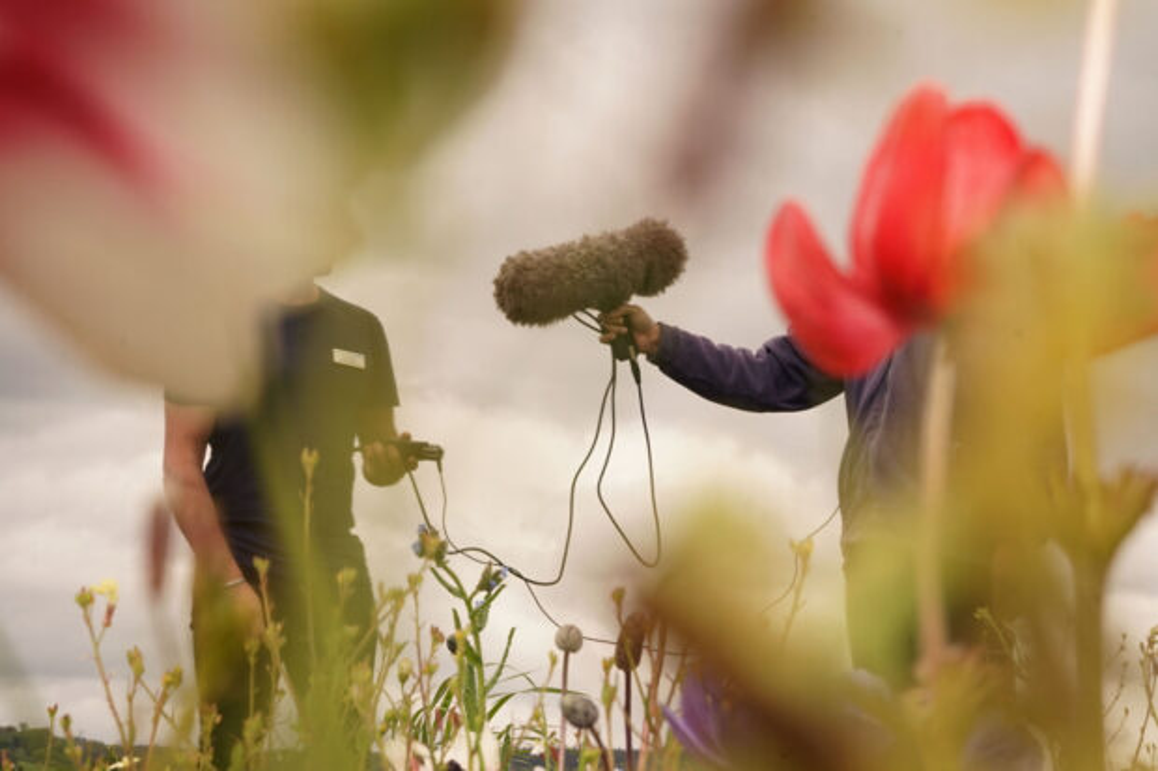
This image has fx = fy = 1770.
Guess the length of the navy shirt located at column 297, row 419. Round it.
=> approximately 63 cm
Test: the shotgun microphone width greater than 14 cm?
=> yep
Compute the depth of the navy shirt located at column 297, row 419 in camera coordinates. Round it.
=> approximately 379 cm
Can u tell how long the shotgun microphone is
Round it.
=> approximately 47 cm
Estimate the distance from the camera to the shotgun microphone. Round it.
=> approximately 425 cm
